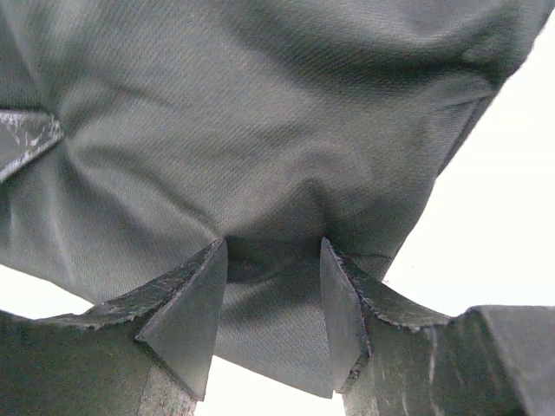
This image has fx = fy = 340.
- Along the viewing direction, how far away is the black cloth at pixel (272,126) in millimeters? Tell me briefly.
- Close to 119 mm.
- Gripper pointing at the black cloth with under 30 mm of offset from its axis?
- no
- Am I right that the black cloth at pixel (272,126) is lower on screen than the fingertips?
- No.
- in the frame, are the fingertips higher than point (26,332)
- Yes.
